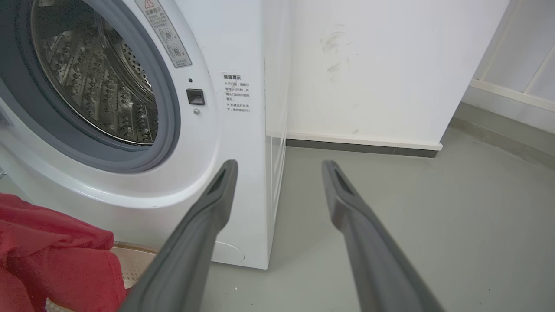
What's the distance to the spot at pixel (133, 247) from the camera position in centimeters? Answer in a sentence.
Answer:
The spot at pixel (133, 247) appears at a camera distance of 46.2 cm.
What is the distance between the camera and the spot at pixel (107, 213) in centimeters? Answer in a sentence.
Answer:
The spot at pixel (107, 213) lies at roughly 47.6 cm from the camera.
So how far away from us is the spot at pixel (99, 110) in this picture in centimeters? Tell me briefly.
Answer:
The depth at the spot at pixel (99, 110) is 50.7 cm.
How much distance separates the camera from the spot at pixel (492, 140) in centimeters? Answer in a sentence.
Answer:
The estimated depth of the spot at pixel (492, 140) from the camera is 102.7 cm.
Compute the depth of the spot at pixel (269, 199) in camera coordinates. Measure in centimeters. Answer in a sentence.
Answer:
Measured from the camera, the spot at pixel (269, 199) is 41.4 cm away.
